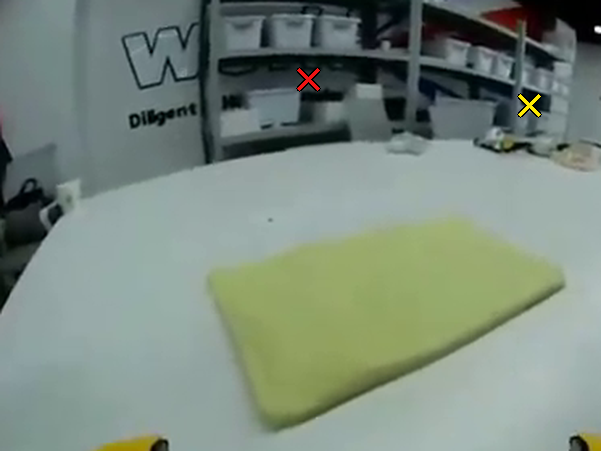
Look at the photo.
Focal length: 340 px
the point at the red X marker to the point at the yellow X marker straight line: 3.0m.
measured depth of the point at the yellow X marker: 3.6m.
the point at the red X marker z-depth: 2.7m.
